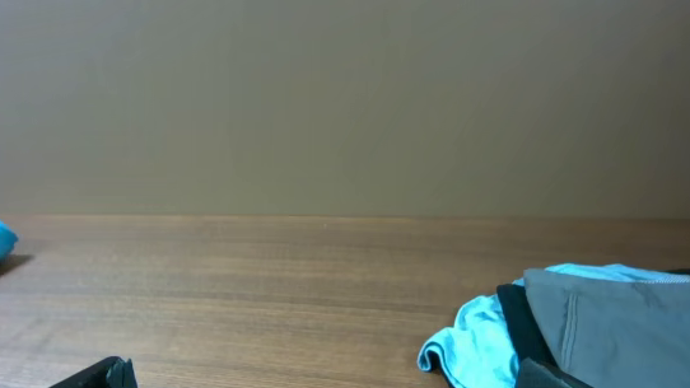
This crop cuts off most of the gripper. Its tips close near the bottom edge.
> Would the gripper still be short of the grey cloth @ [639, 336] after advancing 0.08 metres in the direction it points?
yes
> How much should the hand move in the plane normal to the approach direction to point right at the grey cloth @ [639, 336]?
9.7 inches right / 5.5 inches down
